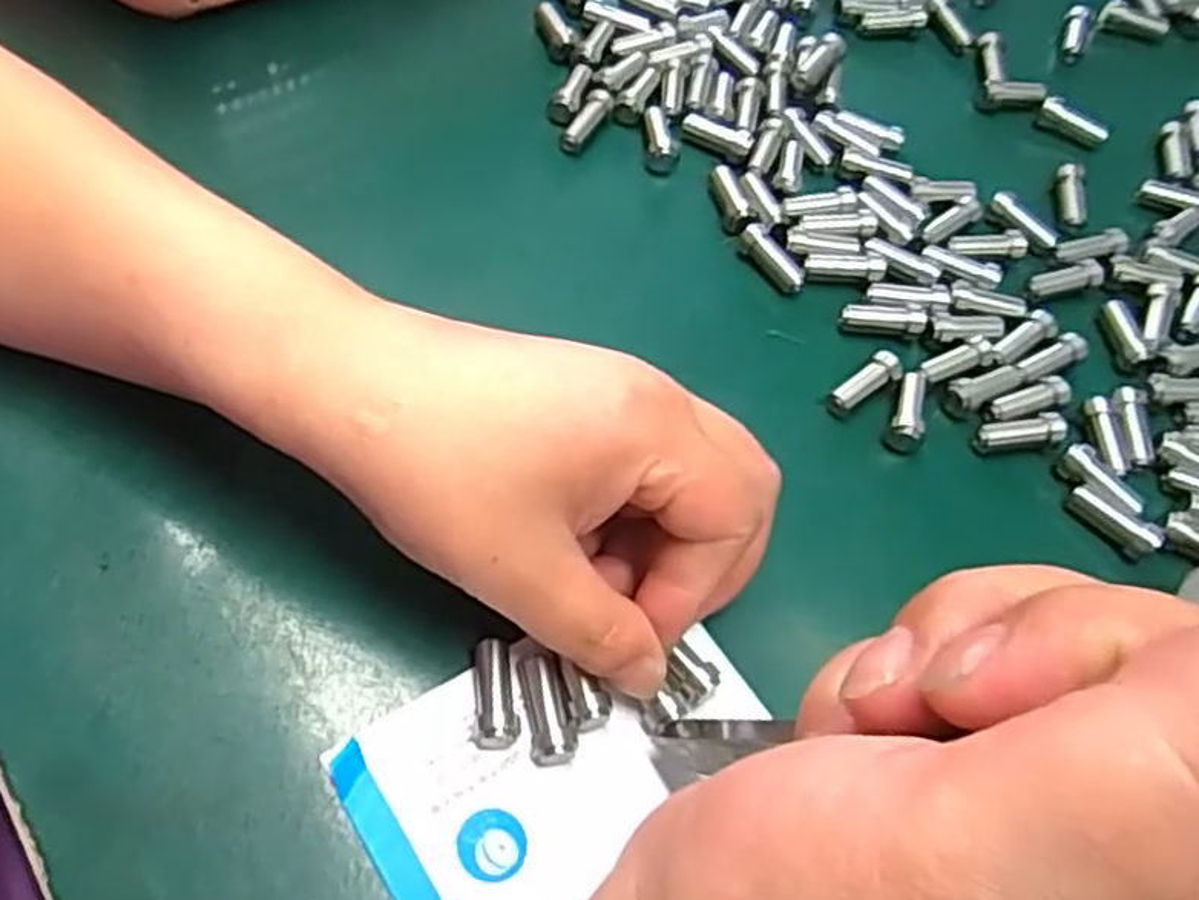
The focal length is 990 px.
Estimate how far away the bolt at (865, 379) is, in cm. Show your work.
Opposite edges: (832, 413), (898, 357)
Actual span ≈ 2.8 cm
Apparent span = sqrt((898 - 832)^2 + (413 - 357)^2) = 87 px
Depth = focal length * actual span / apparent span = 990 * 2.8 / 87 = 31.9 cm
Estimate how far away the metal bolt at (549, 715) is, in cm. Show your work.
Opposite edges: (536, 649), (556, 766)
Actual span ≈ 3.0 cm
Apparent span = sqrt((556 - 536)^2 + (766 - 649)^2) = 119 px
Depth = focal length * actual span / apparent span = 990 * 3.0 / 119 = 25.0 cm
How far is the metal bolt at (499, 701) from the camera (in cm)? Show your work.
Opposite edges: (494, 638), (499, 750)
Actual span ≈ 2.8 cm
Apparent span = sqrt((499 - 494)^2 + (750 - 638)^2) = 112 px
Depth = focal length * actual span / apparent span = 990 * 2.8 / 112 = 24.8 cm
